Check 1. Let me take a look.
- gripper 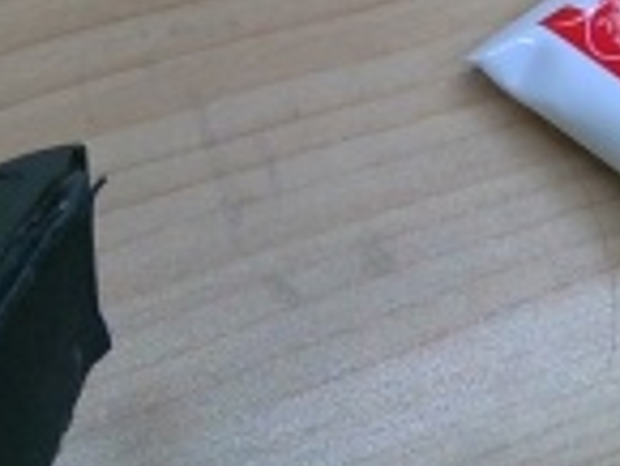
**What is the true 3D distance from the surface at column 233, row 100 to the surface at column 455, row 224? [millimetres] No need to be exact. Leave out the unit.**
45

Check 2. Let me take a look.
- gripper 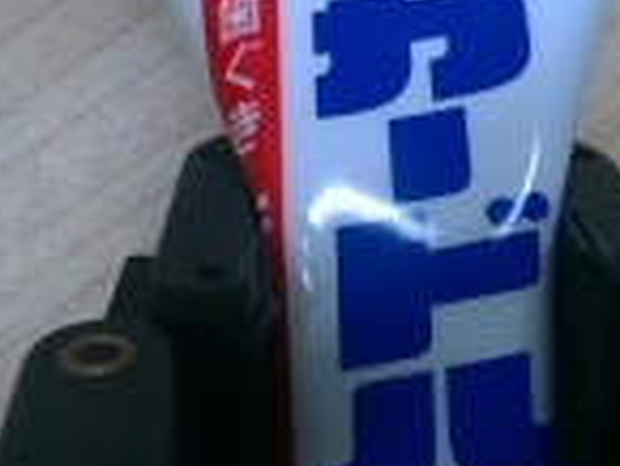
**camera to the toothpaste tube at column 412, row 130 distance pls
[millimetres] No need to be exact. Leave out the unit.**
83

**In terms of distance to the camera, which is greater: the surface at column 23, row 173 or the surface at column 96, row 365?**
surface at column 23, row 173

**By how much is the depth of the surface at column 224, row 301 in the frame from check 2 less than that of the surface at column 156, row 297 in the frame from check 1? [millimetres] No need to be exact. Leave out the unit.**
74

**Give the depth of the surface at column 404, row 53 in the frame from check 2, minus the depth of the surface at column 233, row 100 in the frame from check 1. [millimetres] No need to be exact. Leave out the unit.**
-84

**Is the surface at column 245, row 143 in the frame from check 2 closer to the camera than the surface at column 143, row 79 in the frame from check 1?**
Yes.

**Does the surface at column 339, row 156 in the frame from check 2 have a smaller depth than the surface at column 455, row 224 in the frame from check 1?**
Yes.

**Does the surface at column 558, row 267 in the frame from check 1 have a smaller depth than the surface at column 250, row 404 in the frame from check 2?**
No.

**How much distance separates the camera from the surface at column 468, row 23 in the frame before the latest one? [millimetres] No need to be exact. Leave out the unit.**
177

